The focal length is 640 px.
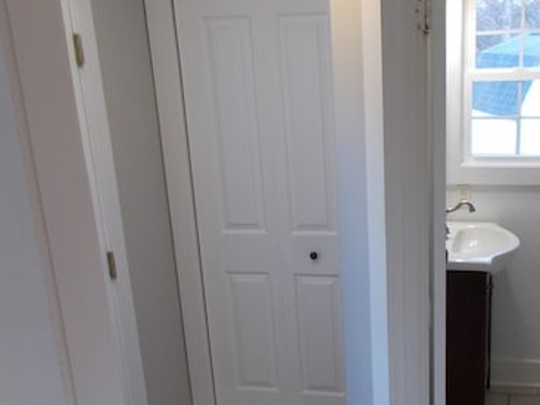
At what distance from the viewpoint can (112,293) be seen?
256cm

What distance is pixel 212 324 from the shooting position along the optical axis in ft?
9.99

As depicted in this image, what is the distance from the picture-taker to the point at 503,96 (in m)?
3.06

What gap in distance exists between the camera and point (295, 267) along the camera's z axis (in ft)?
9.42

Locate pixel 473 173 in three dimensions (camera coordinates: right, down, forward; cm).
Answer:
(99, -15, 305)

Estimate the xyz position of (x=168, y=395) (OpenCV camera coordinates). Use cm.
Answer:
(-46, 87, 290)

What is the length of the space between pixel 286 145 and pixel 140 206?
657 mm

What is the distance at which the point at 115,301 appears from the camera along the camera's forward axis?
256 cm

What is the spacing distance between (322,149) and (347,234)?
864mm

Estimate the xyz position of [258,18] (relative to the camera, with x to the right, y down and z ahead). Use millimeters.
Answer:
(-40, -745, 2707)

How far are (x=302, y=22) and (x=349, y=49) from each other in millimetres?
949

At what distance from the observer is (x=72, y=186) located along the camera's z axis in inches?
39.2

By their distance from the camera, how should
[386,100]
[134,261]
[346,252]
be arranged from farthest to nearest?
[134,261] → [346,252] → [386,100]

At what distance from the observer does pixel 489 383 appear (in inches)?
128

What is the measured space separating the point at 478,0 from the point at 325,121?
102cm

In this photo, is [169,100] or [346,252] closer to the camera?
[346,252]

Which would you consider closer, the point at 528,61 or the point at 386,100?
the point at 386,100

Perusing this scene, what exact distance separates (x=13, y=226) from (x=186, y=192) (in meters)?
1.97

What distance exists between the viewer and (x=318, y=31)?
104 inches

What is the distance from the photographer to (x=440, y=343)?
1850mm

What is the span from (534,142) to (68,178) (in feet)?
8.52

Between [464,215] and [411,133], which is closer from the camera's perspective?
[411,133]

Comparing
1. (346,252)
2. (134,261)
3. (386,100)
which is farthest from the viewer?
(134,261)
